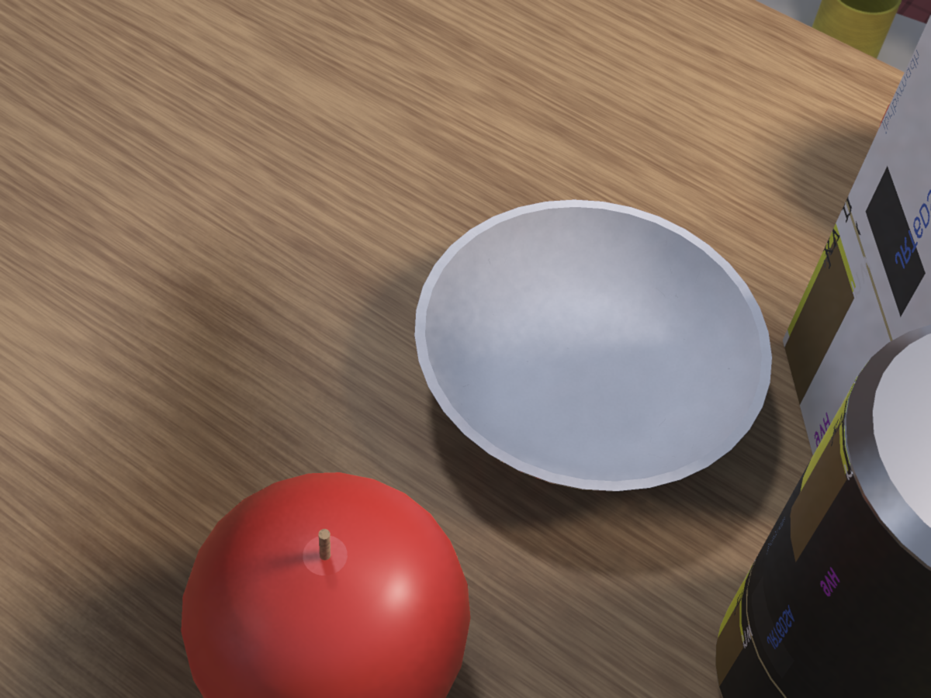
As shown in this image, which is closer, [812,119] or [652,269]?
[652,269]

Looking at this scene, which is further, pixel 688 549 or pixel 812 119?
pixel 812 119

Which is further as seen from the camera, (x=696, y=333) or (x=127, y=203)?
(x=127, y=203)

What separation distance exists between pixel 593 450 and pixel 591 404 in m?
0.02

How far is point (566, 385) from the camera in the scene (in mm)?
395

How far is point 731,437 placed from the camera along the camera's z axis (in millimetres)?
364

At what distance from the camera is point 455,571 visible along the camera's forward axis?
309 millimetres

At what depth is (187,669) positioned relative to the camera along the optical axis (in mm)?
340

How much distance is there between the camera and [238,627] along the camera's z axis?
288 millimetres

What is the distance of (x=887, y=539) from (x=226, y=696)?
0.15 m

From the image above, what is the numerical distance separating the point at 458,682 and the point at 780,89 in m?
0.26

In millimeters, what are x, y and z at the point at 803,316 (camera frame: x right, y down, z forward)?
(103, -10, 397)

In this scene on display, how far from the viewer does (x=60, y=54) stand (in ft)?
1.54

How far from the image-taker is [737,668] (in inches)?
12.86

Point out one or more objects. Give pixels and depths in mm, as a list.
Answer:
- bowl [593, 345]: 405 mm

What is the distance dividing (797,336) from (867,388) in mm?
146

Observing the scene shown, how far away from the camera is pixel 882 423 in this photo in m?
0.25

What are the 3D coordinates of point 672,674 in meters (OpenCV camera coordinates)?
(0.055, 0.087, 0.348)
